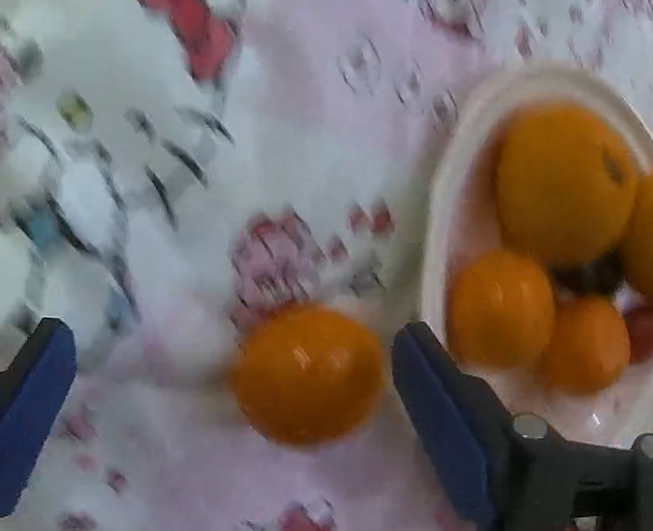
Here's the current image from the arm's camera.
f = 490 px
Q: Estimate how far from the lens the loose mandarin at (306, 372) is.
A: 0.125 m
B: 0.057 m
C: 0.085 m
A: A
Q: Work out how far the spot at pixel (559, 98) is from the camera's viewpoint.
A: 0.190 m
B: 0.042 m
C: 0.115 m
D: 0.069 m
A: A
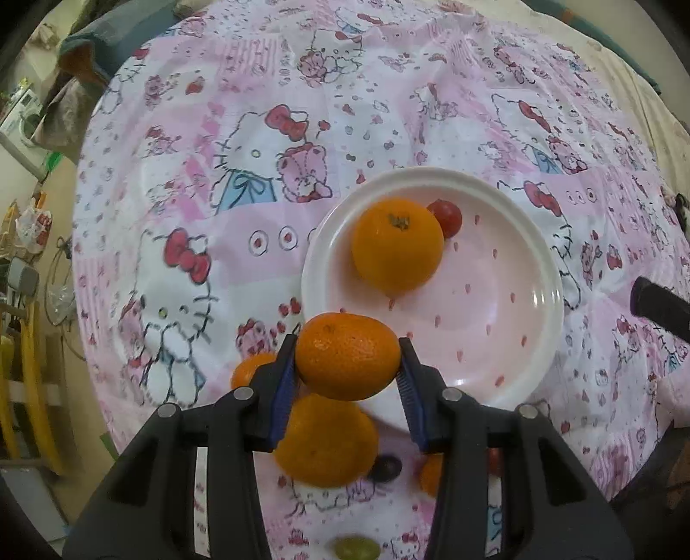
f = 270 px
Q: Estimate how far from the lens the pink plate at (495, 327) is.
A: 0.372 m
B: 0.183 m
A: B
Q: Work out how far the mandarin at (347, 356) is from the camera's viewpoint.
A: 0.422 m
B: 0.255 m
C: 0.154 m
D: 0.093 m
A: D
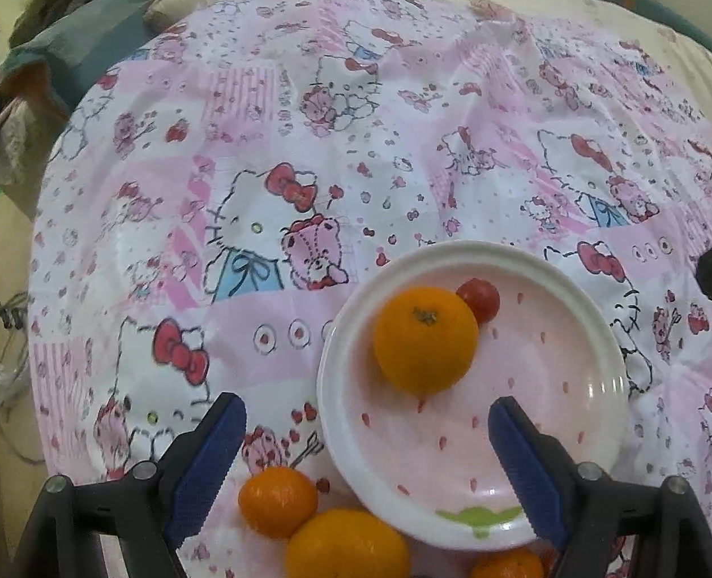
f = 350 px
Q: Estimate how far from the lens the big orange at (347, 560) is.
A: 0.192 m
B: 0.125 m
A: B
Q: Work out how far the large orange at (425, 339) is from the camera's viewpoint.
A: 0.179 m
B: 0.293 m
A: A
